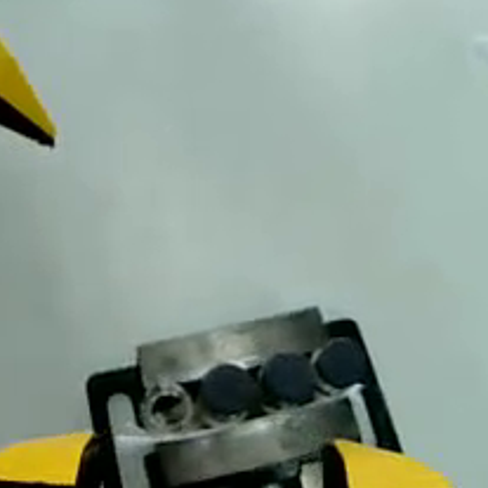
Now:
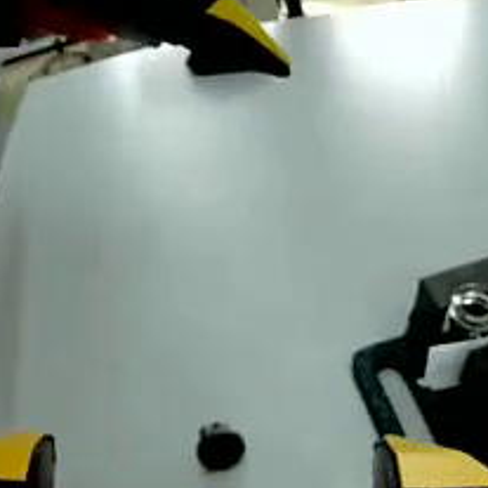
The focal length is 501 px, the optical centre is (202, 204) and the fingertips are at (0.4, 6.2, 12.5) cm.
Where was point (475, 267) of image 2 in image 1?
[196, 344]
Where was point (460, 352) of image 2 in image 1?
[144, 444]
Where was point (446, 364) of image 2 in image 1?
[128, 453]
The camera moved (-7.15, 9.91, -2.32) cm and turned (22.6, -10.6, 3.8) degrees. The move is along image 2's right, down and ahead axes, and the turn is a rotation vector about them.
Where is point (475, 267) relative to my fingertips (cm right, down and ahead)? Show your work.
Same point in image 1: (196, 344)
Lens distortion: large, but it has little effect on this depth
Without the rotation = (196, 344) rotated by (-22.6, 10.6, -3.8) degrees = (320, 601)
Parallax in y = 601 − 267 = 334 px
Pixels from centre = 601 − 204 = 397 px
Depth = (focal length × move down − pixels from centre × move ahead) ÷ parallax = (501 × 9.91 − 397 × (-2.32)) ÷ 334 = (4964.91 − (-921.04)) ÷ 334 = 5885.95 ÷ 334 = 17.6 cm
Right of the camera ≈ 10.7 cm
Down from the camera ≈ 2.5 cm
Offset = (right, down, depth) − fingertips = (10.7, 2.5, 17.6) − (0.4, 6.2, 12.5) = (10.3, -3.7, 5.1) cm
If I closed now, would that point be between the fingertips? no
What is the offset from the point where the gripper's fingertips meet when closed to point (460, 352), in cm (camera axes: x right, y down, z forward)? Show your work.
Same point in image 1: (144, 444)
Lens distortion: large, but it has little effect on this depth
Without the rotation = (144, 444) rotated by (-22.6, 10.6, -3.8) degrees = (264, 765)
Parallax in y = 765 − 352 = 413 px
Pixels from centre = 765 − 204 = 561 px
Depth = (focal length × move down − pixels from centre × move ahead) ÷ parallax = (501 × 9.91 − 561 × (-2.32)) ÷ 413 = (4964.91 − (-1301.52)) ÷ 413 = 6266.43 ÷ 413 = 15.2 cm
Right of the camera ≈ 8.9 cm
Down from the camera ≈ 5.1 cm
Offset = (right, down, depth) − fingertips = (8.9, 5.1, 15.2) − (0.4, 6.2, 12.5) = (8.5, -1.1, 2.7) cm
If I closed now, would that point be between the fingertips? no
